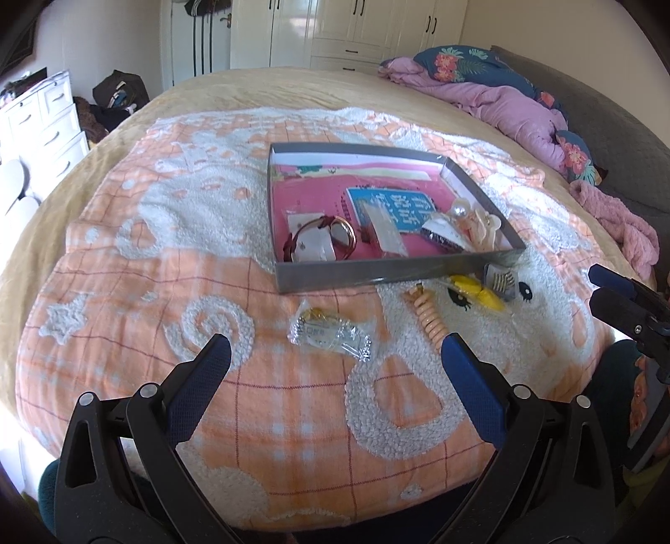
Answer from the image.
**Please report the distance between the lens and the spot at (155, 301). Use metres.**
0.188 m.

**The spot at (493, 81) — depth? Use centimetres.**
85.2 cm.

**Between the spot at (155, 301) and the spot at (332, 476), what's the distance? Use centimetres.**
20.2 cm.

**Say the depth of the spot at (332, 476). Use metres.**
0.132 m.

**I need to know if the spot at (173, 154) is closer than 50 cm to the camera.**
Yes.

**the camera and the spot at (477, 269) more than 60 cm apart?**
No.

